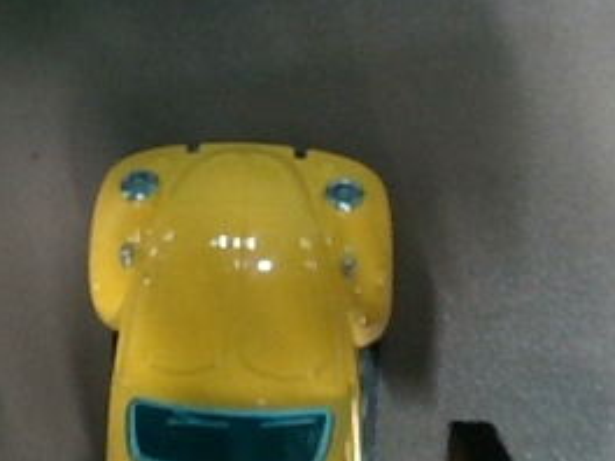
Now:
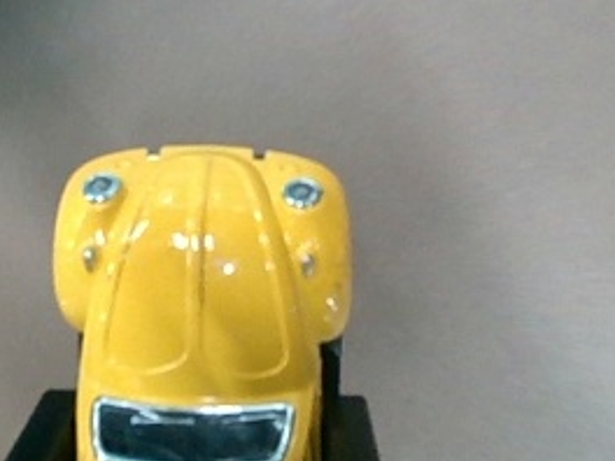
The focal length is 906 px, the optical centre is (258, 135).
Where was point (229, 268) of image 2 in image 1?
moved
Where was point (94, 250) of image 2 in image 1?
moved
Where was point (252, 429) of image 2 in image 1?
moved
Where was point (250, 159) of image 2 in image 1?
moved
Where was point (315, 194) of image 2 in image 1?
moved
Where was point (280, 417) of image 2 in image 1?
moved
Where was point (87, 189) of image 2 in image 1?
moved
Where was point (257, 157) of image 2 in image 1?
moved
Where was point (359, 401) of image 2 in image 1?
on the gripper
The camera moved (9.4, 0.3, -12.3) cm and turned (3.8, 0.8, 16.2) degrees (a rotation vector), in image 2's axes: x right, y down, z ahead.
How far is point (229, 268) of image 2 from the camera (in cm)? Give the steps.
Same point in image 1: it moved, so can't triangulate
Estimated depth ≈ 12.9 cm
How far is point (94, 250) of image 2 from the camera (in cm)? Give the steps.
Same point in image 1: it moved, so can't triangulate
Estimated depth ≈ 13.9 cm
